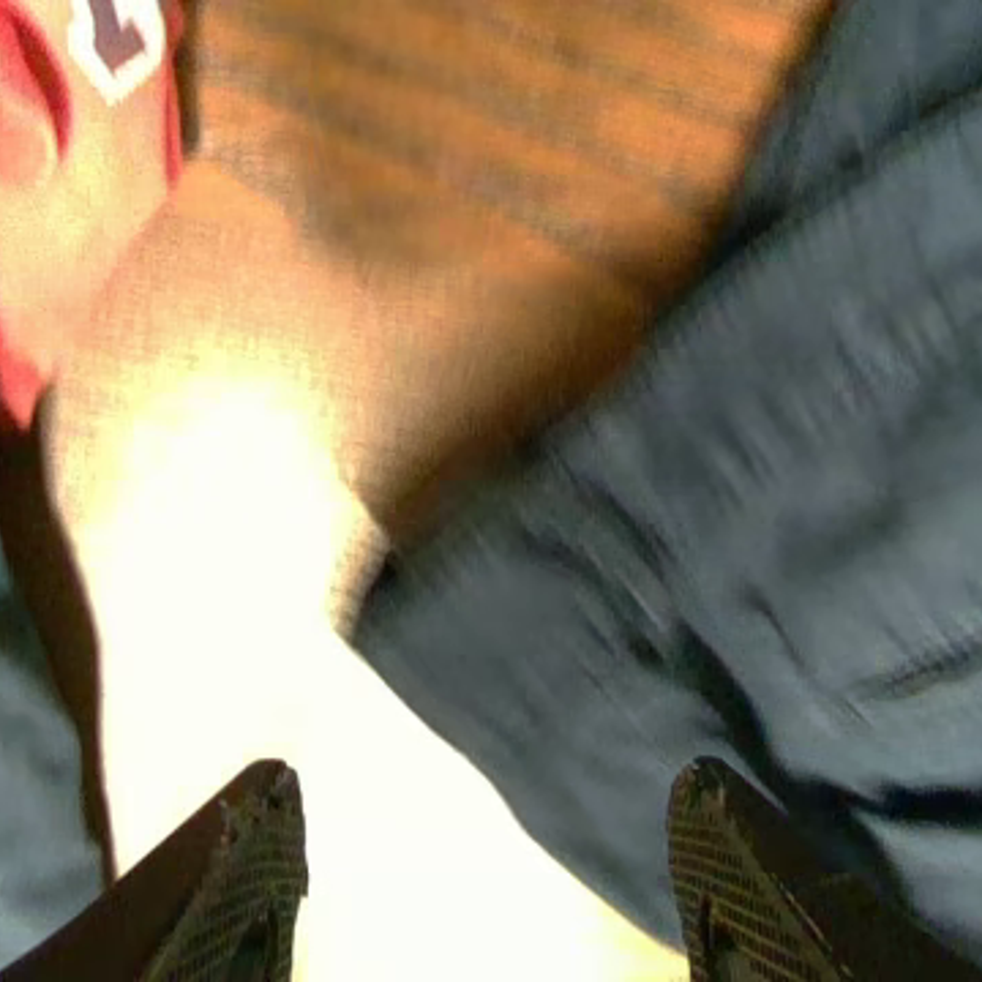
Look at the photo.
Prompt: Find the left/right offset of the garment located at [923, 557] relative to the tips of the gripper.
Response: 4 inches to the right

Prompt: Along the approach direction, how far must the gripper still advance to reach the garment located at [923, 557]?
Response: 4 inches

